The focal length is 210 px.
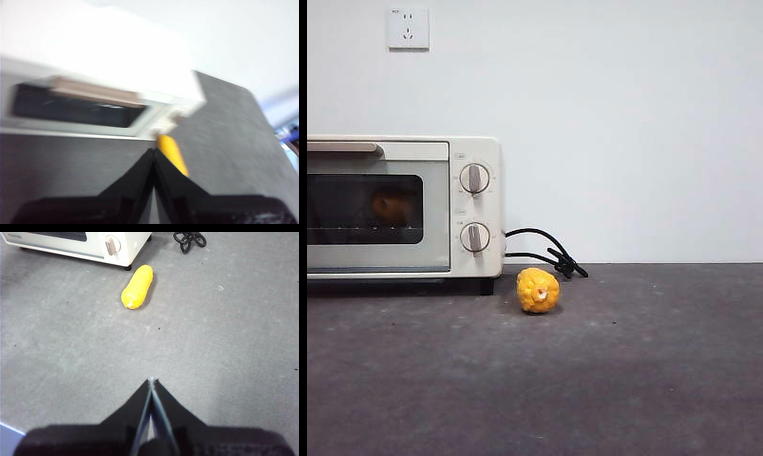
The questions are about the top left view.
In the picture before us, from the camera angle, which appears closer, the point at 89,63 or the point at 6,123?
the point at 89,63

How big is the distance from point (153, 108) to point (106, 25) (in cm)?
17.3

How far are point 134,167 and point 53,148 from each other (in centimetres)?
37.0

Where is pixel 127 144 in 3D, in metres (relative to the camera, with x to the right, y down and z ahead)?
(-0.062, 0.079, 0.520)

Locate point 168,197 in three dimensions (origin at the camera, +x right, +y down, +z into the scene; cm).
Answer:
(0.6, 3.2, 7.9)

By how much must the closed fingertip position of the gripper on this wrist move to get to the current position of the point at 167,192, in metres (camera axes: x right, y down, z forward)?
(0.005, 0.001, -0.043)

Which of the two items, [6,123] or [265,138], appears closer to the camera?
[6,123]

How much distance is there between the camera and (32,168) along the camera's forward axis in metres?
0.38

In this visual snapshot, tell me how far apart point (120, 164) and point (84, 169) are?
0.08 meters

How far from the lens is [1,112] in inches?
13.06

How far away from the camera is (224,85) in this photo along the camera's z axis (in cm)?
100.1

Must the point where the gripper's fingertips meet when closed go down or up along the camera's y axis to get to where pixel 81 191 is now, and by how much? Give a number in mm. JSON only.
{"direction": "down", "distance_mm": 121}

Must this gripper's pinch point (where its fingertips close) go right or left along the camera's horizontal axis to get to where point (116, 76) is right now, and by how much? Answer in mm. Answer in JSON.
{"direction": "left", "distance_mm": 56}

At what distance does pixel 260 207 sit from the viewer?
0.05 metres

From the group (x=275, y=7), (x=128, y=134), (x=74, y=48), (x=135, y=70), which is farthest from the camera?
(x=275, y=7)

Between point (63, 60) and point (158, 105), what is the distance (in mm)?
186

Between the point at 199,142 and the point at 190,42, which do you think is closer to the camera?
the point at 199,142

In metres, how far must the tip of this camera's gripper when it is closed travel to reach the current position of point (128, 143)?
0.41

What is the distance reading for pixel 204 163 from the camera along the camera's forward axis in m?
0.63

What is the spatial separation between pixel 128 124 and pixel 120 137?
5.4cm

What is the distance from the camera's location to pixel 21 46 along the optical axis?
0.26m

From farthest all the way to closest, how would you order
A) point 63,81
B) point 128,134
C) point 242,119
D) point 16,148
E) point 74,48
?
point 242,119 → point 128,134 → point 16,148 → point 74,48 → point 63,81

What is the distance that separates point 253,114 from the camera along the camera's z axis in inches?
38.91

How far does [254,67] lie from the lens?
988 millimetres

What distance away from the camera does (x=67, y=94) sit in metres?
0.28

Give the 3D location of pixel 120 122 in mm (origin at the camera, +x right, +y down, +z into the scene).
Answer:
(-67, 21, 435)

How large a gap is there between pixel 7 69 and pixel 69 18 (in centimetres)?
12.5
